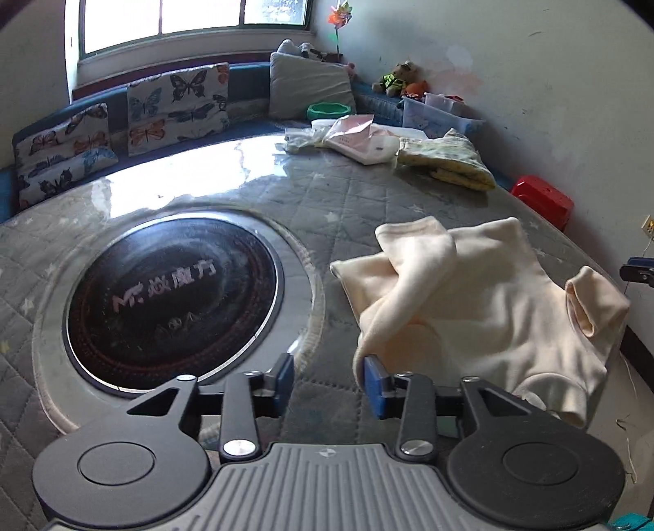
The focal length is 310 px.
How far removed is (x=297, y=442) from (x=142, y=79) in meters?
1.868

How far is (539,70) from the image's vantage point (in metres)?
0.965

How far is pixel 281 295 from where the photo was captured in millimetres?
274

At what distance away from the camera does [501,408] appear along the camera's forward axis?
0.078 meters

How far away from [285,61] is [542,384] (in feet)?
6.854

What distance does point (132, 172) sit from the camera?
43.0 cm

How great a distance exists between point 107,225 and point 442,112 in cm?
159.5

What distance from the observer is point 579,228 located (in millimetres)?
1159

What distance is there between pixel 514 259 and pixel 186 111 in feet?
5.693

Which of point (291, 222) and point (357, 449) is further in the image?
point (291, 222)

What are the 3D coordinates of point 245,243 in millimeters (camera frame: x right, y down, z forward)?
(-91, -48, 323)

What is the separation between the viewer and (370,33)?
1.695 m

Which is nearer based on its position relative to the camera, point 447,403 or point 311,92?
point 447,403

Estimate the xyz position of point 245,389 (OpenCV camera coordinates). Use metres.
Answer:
(-0.026, 0.032, 0.090)

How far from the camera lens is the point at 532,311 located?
0.808ft

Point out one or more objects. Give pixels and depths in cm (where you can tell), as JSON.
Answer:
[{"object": "pink-and-white plastic package", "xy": [360, 141], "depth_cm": 47.4}, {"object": "metal ring", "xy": [171, 294]}, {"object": "folded yellow-green floral blanket", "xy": [449, 163], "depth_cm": 47.4}, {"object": "plain grey pillow", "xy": [307, 85], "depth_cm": 163.8}, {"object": "glossy clear sheet", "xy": [213, 184]}]

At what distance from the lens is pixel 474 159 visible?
1.676ft

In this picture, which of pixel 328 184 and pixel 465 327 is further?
pixel 328 184
